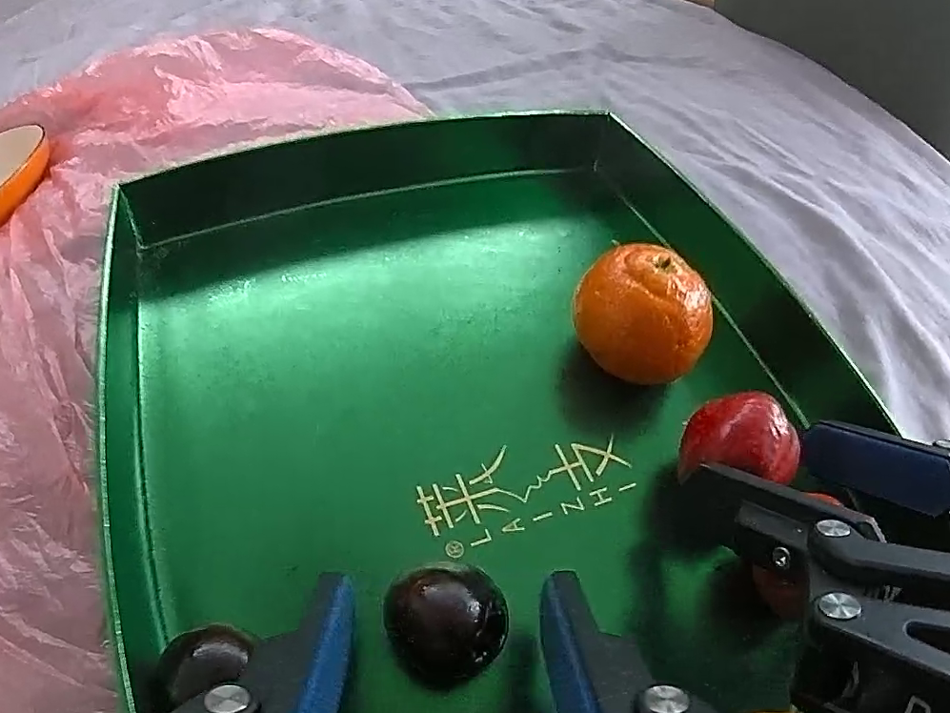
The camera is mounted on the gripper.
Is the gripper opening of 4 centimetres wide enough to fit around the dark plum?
Yes.
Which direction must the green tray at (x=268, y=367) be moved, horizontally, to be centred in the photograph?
Right.
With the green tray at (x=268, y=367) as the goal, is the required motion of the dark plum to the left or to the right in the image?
Left.
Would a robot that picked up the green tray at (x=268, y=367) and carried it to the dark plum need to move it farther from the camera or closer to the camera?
Closer.
